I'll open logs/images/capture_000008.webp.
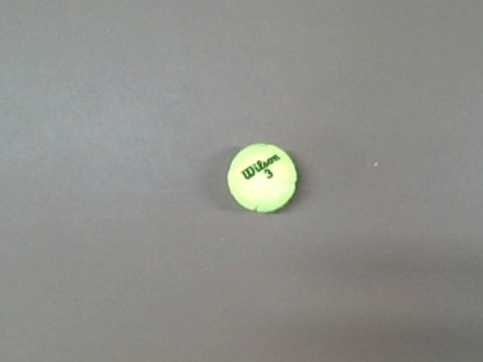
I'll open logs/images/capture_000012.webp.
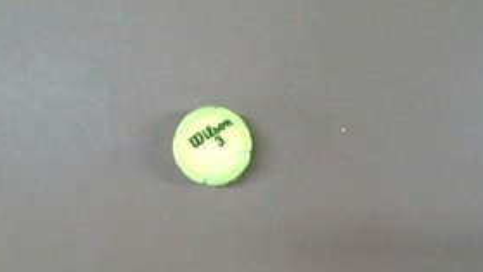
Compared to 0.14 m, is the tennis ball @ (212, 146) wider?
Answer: no
